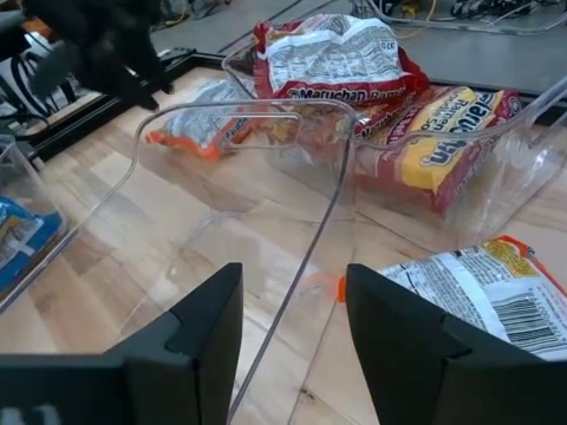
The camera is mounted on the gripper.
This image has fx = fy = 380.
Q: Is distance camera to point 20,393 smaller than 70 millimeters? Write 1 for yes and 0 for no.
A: 1
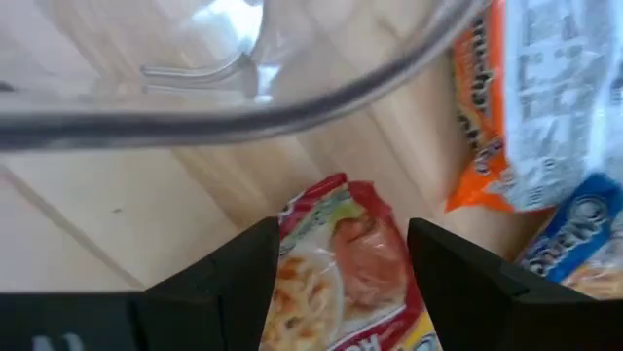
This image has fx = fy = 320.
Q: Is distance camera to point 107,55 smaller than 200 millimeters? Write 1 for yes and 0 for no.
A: 1
